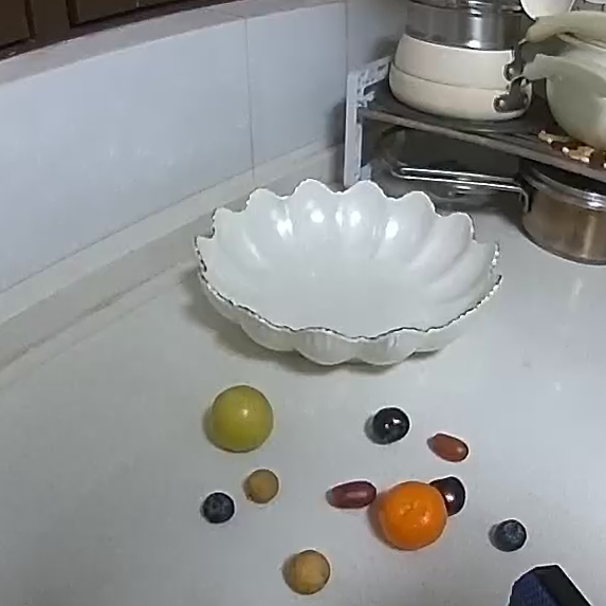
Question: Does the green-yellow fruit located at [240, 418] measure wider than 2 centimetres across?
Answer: Yes

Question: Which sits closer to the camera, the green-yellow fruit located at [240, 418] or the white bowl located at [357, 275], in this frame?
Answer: The green-yellow fruit

